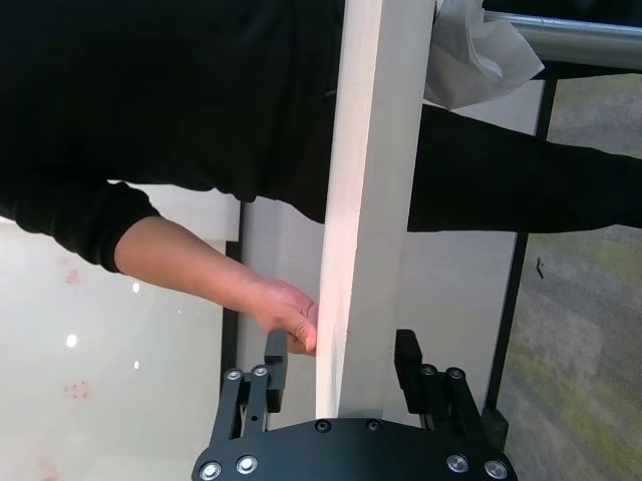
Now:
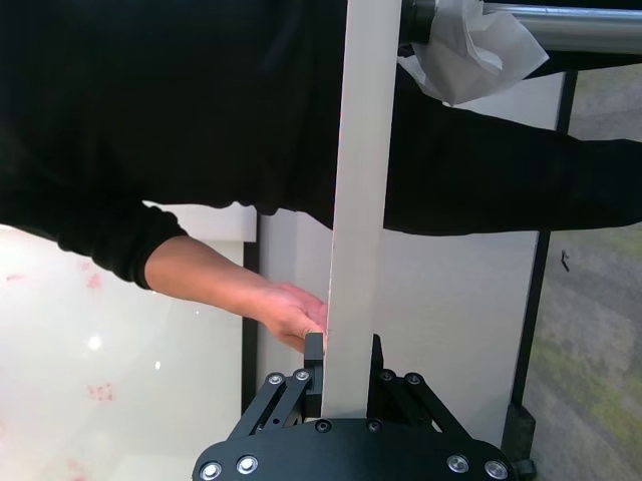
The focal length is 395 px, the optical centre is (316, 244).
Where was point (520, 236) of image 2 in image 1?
[498, 242]
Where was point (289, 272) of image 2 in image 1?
[271, 272]
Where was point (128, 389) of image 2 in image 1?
[105, 387]
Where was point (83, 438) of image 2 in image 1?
[56, 436]
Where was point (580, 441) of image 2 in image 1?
[549, 443]
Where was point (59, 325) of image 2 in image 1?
[35, 320]
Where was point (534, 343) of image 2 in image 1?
[509, 348]
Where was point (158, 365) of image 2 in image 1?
[137, 365]
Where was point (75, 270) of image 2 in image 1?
[55, 264]
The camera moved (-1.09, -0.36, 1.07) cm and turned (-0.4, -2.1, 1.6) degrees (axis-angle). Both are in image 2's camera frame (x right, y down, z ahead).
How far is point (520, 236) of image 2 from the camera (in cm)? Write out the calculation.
Match in image 1: (498, 242)
Lens distortion: small
With the camera's turn undone = (498, 242) rotated by (0.4, 2.1, -1.6) degrees = (516, 234)
Shift in x = 516 - 520 = -4 px, too small to triangulate
Depth ~ 136.4 cm
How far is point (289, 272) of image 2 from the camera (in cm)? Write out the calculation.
Match in image 1: (271, 272)
Lens distortion: small
With the camera's turn undone = (271, 272) rotated by (0.4, 2.1, -1.6) degrees = (286, 270)
Shift in x = 286 - 289 = -3 px, too small to triangulate
Depth ~ 135.3 cm
